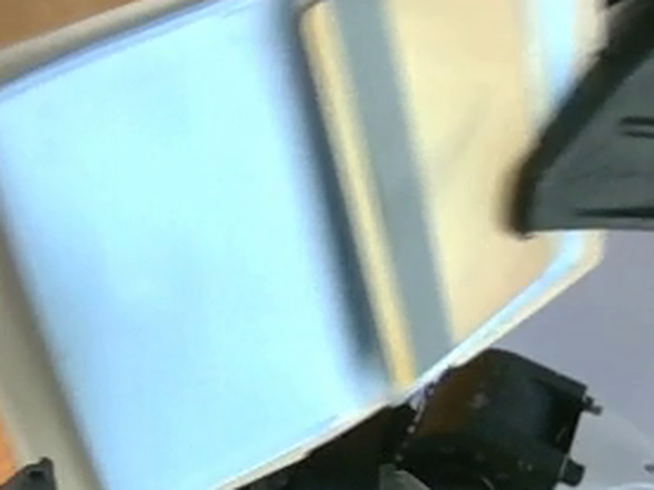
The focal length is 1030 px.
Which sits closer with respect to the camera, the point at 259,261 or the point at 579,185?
the point at 259,261

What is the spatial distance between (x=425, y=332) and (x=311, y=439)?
0.110 ft

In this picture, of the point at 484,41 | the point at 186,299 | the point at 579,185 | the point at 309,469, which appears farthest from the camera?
the point at 309,469

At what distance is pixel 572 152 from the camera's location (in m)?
0.235

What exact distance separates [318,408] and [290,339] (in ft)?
0.061

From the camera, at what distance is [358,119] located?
0.648 ft

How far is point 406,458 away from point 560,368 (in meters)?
0.348

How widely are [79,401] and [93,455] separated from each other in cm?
1.2

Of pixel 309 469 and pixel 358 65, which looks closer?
pixel 358 65

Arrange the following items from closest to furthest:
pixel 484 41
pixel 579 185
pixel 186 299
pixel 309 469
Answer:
1. pixel 186 299
2. pixel 484 41
3. pixel 579 185
4. pixel 309 469

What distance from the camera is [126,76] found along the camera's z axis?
6.75 inches

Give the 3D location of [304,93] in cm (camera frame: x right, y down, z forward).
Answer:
(-0.5, -2.7, 19.2)

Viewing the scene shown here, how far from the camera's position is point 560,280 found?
0.829 feet

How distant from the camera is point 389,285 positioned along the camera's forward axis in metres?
0.212

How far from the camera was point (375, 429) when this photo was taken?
1.670ft

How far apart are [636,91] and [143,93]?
0.125 meters

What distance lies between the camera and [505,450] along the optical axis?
1.515 ft

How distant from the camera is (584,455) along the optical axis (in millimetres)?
473

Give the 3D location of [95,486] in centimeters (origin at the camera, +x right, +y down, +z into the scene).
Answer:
(-4.4, 4.6, 18.9)

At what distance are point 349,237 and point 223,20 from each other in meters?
0.051

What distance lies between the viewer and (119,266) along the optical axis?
17.9cm

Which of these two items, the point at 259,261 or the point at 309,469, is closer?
the point at 259,261

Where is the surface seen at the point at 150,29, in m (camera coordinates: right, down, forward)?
(-0.030, -0.035, 0.172)
